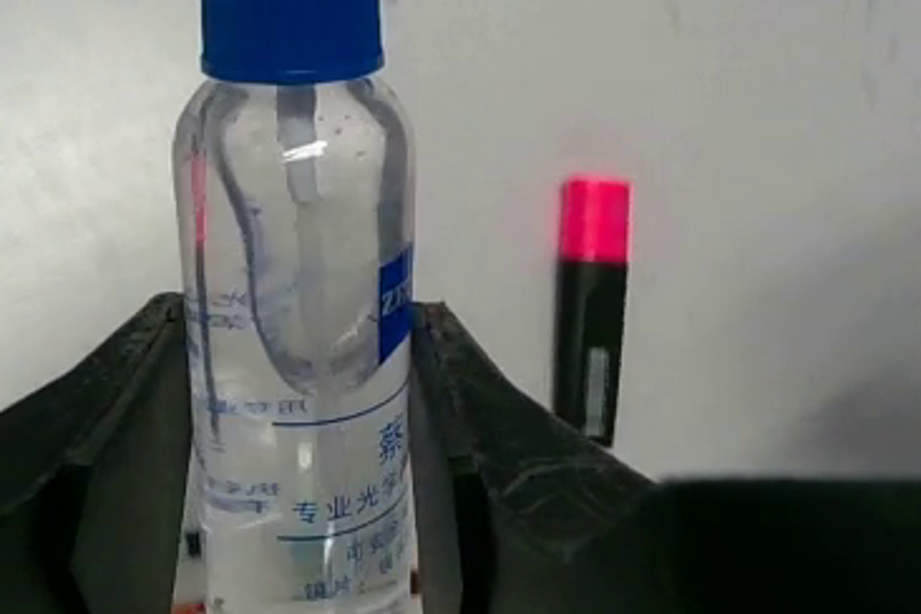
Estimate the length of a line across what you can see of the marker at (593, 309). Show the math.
Actual span: about 2.5 cm
Edges: (557, 307), (622, 311)
Apparent span = sqrt((622 - 557)^2 + (311 - 307)^2) = 65 px
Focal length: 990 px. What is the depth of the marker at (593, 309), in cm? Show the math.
Depth = focal length * actual span / apparent span = 990 * 2.5 / 65 = 38.1 cm
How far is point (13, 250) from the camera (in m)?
0.34
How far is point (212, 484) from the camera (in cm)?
14.2
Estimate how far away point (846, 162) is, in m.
0.44
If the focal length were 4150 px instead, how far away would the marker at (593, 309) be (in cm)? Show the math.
Depth = focal length * actual span / apparent span = 4150 * 2.5 / 65 = 159.6 cm
